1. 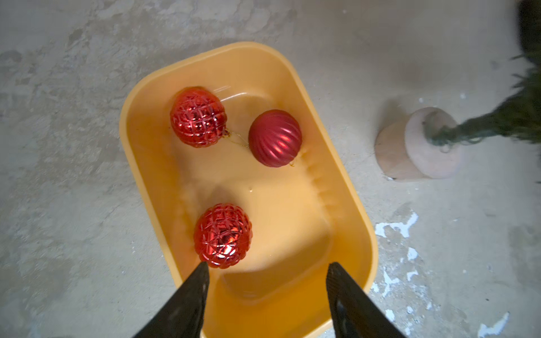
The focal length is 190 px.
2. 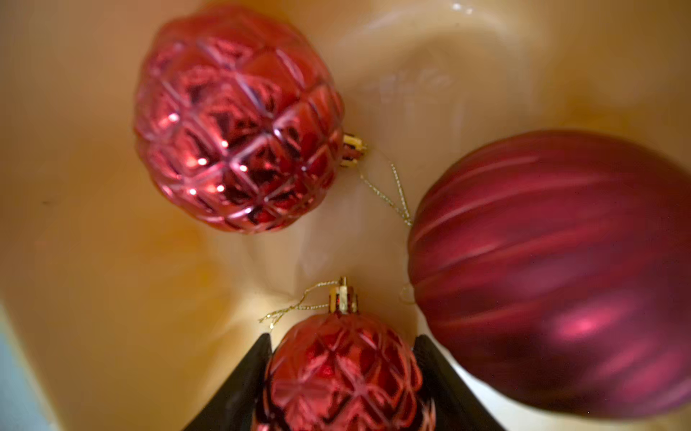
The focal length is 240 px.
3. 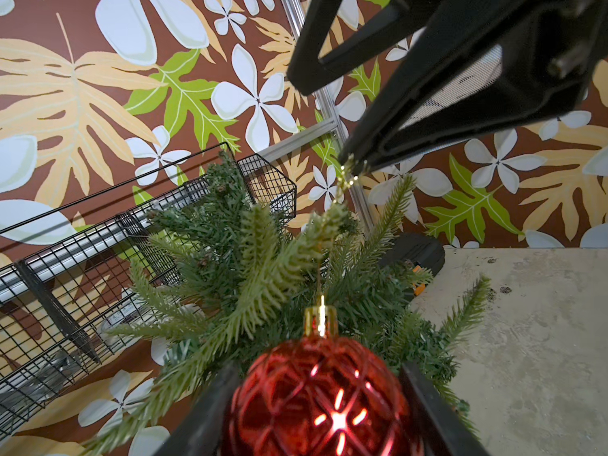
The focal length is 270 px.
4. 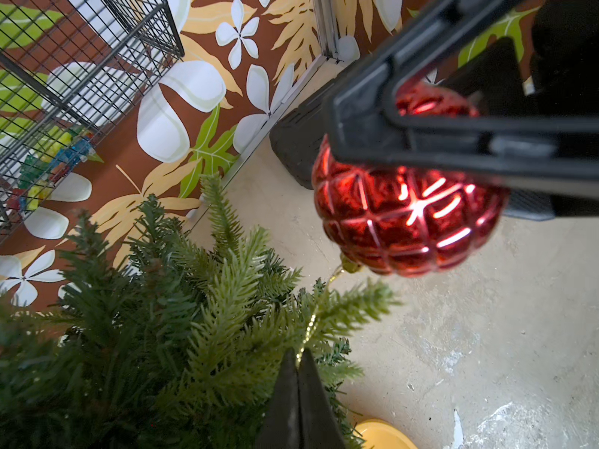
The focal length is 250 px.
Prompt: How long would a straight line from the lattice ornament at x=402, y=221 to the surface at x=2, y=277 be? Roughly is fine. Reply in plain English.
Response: Close to 53 cm.

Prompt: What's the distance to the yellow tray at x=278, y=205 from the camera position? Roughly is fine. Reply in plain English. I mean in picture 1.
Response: About 23 cm.

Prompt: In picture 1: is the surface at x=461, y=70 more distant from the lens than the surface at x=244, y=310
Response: Yes

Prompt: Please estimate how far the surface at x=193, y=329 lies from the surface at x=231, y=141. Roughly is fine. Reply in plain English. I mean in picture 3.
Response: Roughly 47 cm in a straight line.

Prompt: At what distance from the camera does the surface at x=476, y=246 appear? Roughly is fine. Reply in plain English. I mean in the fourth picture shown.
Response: Roughly 7 cm.

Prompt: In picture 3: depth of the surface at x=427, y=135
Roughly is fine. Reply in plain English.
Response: Around 9 cm.

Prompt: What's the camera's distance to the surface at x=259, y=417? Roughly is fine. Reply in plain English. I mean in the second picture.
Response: About 6 cm.

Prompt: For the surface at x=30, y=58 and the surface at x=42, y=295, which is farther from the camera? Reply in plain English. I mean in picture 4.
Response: My answer is the surface at x=42, y=295.

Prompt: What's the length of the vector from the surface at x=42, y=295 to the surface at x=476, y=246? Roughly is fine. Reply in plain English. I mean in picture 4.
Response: About 58 cm apart.

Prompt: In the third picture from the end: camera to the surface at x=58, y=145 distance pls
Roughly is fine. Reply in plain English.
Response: Close to 7 cm.

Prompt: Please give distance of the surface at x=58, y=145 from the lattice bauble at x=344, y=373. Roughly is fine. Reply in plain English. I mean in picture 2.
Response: Roughly 10 cm in a straight line.

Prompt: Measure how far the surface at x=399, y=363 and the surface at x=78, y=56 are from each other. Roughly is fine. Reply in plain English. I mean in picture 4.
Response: Somewhere around 55 cm.

